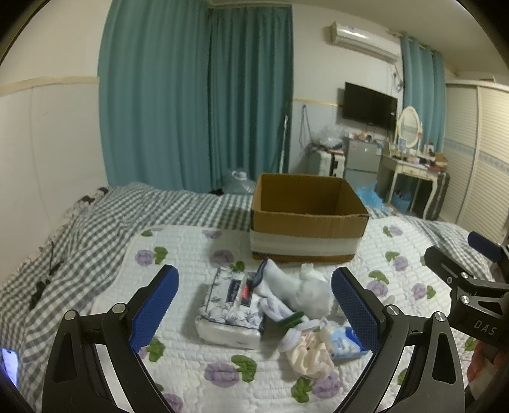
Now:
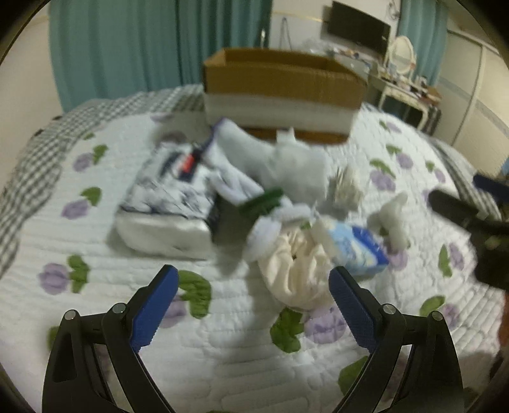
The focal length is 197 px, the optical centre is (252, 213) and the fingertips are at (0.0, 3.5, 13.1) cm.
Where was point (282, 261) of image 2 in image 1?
[300, 351]
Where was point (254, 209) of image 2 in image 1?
[286, 324]
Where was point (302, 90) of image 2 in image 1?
[320, 230]
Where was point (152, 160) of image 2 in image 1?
[217, 283]
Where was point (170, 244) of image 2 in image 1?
[235, 341]
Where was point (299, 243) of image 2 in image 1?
[311, 341]
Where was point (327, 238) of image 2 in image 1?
[327, 338]
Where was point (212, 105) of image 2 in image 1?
[256, 240]
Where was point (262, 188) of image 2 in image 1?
[292, 311]
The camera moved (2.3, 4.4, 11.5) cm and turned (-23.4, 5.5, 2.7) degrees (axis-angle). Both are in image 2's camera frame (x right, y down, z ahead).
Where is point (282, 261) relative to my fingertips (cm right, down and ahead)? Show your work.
Match in image 1: (300, 351)
Lens distortion: too large to triangulate
Estimated depth ≈ 14.6 cm
Right of the camera = (x - centre x) · depth / focal length = (282 - 252) · 14.6 / 197 = 2.2 cm
Down from the camera = (y - centre y) · depth / focal length = (261 - 213) · 14.6 / 197 = 3.6 cm
Offset = (right, down, depth) - fingertips = (2.2, 3.6, 14.6) - (0.0, 3.5, 13.1) = (2.2, 0.1, 1.5) cm
Between the fingers? maybe
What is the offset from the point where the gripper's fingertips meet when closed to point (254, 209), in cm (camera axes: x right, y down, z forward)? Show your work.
Match in image 1: (286, 324)
Lens distortion: too large to triangulate
Estimated depth ≈ 14.4 cm
Right of the camera = (x - centre x) · depth / focal length = (254 - 252) · 14.4 / 197 = 0.1 cm
Down from the camera = (y - centre y) · depth / focal length = (209 - 213) · 14.4 / 197 = -0.3 cm
Offset = (right, down, depth) - fingertips = (0.1, -0.3, 14.4) - (0.0, 3.5, 13.1) = (0.1, -3.8, 1.3) cm
Between the fingers? no
